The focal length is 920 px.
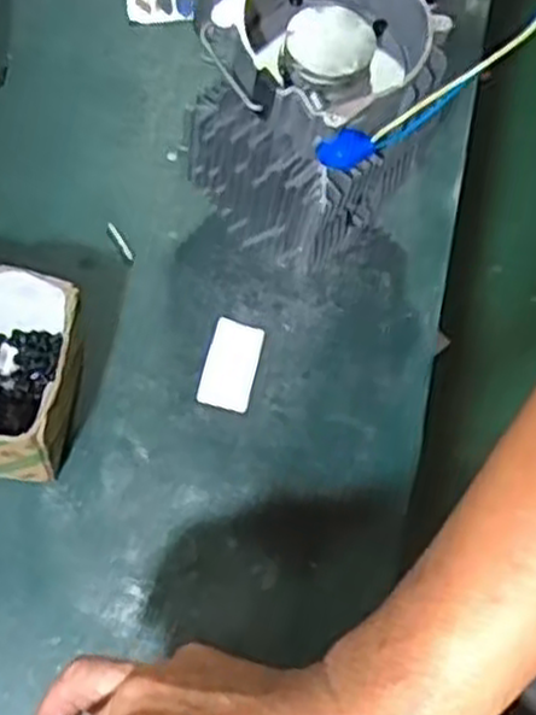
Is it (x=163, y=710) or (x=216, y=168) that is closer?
(x=163, y=710)

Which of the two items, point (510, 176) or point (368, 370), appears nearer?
point (368, 370)

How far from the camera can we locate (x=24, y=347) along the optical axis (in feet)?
2.06

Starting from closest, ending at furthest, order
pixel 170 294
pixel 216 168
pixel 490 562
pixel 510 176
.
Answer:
pixel 490 562 → pixel 216 168 → pixel 170 294 → pixel 510 176

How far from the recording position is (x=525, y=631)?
322 millimetres

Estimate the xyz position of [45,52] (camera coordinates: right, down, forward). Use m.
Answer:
(-0.179, -0.246, 0.717)

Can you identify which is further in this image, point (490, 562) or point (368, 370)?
point (368, 370)

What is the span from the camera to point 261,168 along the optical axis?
22.08 inches

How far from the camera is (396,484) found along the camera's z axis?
0.64 m

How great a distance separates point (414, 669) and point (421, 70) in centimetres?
32.1

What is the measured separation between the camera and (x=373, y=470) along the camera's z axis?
2.091 ft

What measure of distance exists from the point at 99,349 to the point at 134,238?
0.09 m

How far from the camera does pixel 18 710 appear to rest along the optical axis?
0.56 metres

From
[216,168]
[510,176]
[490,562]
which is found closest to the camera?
[490,562]

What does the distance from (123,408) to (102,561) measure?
0.10m

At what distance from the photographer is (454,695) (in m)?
0.32

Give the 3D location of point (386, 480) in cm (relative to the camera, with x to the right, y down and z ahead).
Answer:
(7.9, 8.3, 63.5)

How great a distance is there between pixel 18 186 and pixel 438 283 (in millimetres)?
325

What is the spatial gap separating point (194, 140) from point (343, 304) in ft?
0.54

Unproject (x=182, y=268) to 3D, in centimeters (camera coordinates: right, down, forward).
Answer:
(-6.3, -6.6, 67.0)

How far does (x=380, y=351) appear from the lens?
672 millimetres

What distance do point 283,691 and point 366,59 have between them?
0.34m

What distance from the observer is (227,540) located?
0.60 metres
